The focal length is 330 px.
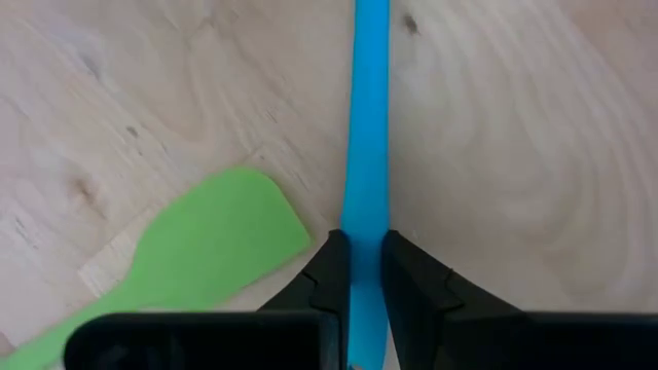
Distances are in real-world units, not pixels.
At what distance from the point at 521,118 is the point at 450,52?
2.6cm

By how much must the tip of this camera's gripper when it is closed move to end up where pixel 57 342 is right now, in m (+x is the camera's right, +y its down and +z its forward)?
(-0.101, 0.033, 0.000)

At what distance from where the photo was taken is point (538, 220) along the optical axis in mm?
90

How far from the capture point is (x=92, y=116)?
0.10 m

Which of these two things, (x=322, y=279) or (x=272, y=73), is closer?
(x=322, y=279)

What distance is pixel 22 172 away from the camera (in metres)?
0.11

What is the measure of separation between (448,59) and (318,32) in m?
0.04

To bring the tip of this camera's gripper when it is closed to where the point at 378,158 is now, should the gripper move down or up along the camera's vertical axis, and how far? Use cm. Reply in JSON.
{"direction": "up", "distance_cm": 2.6}

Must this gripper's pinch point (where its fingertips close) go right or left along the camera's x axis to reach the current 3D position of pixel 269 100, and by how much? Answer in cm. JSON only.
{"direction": "left", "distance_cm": 2.8}

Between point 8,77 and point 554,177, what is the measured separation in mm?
166

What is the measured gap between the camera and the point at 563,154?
88 millimetres

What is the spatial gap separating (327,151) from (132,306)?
79mm

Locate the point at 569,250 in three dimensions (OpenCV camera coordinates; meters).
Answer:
(0.065, 0.017, 0.090)

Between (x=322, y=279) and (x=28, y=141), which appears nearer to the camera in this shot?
(x=322, y=279)

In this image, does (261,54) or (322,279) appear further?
(261,54)

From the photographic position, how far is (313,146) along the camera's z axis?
9.5 centimetres

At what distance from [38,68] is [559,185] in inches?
6.21

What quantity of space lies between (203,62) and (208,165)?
0.099 ft

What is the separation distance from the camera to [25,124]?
105 mm

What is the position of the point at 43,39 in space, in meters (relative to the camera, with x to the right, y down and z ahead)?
(-0.089, -0.046, 0.102)

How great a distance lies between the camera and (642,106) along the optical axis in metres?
0.09

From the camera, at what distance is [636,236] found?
0.09 m

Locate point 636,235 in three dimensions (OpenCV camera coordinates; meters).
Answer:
(0.081, 0.013, 0.087)

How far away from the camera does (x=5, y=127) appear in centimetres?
10.6

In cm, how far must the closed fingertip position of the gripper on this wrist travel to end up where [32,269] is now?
11.0
